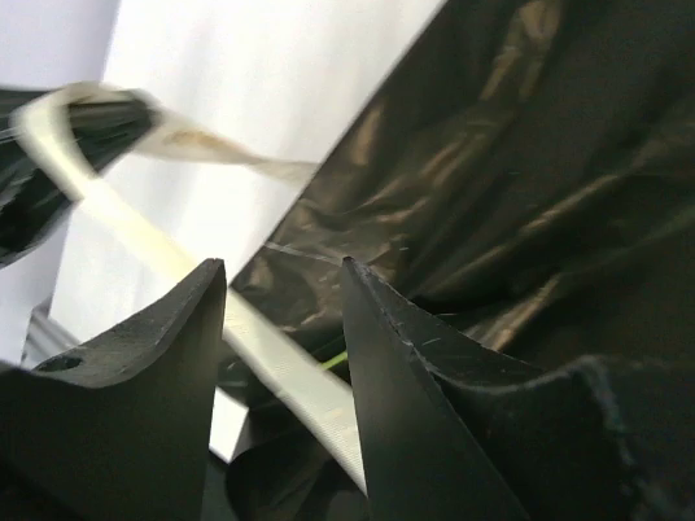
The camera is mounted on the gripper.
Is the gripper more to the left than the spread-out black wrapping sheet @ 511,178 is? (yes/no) Yes
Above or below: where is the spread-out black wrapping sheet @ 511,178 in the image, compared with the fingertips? The spread-out black wrapping sheet @ 511,178 appears above the fingertips in the image.
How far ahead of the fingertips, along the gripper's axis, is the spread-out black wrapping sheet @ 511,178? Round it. The spread-out black wrapping sheet @ 511,178 is 8 centimetres ahead.
